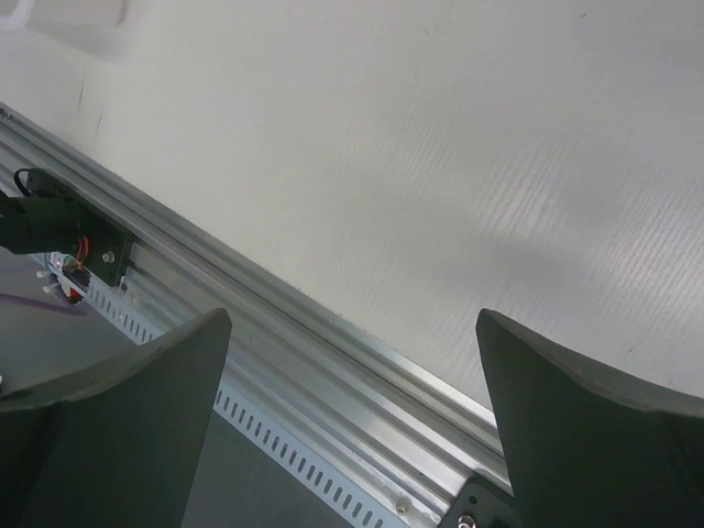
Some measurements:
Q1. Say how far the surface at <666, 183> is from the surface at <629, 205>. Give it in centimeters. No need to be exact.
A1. about 2 centimeters

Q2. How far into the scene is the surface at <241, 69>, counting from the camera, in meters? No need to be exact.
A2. about 0.38 meters

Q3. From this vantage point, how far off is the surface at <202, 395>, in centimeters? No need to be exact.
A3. about 12 centimeters

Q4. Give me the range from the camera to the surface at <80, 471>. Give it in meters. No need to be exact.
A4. about 0.07 meters

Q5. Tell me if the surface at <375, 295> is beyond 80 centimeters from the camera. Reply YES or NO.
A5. NO

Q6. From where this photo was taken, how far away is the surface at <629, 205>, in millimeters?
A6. about 260 millimeters

